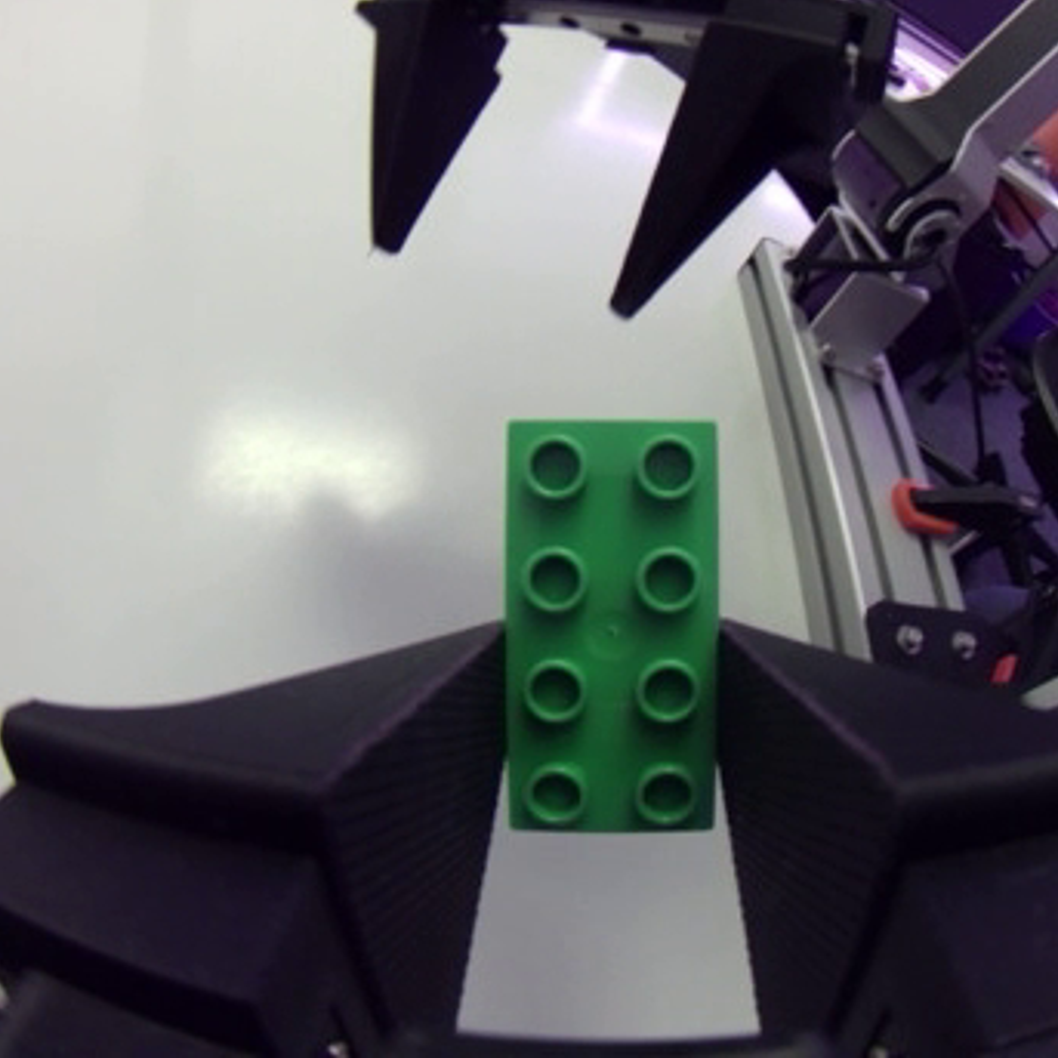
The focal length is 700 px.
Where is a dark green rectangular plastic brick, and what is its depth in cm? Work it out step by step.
Pixel: (615, 491)
Opposite edges: (507, 627), (717, 627)
Span in the image = 717 - 507 = 210 px
Actual span ≈ 3.1 cm
Depth = focal length · actual span / span in the image = 700 · 3.1 / 210 = 10.3 cm
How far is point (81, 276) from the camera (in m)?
0.271
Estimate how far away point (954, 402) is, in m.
2.037
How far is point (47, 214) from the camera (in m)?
0.280
